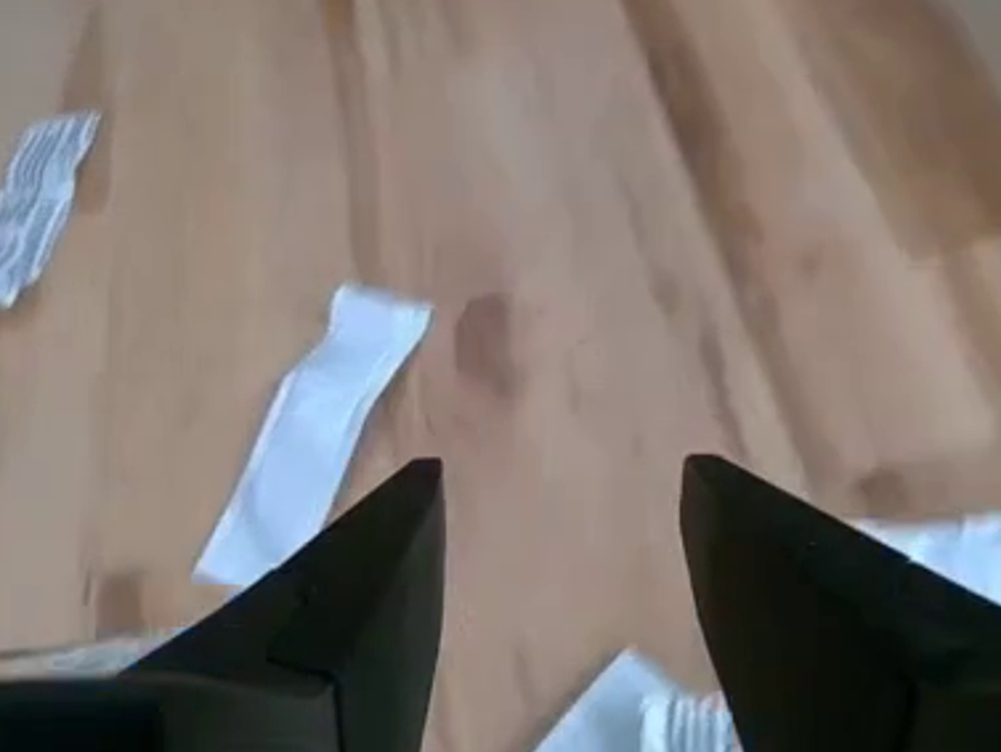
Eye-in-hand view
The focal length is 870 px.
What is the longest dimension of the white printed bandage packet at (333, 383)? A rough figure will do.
Approx. 9cm
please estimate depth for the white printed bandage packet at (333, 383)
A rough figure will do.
Approx. 23cm
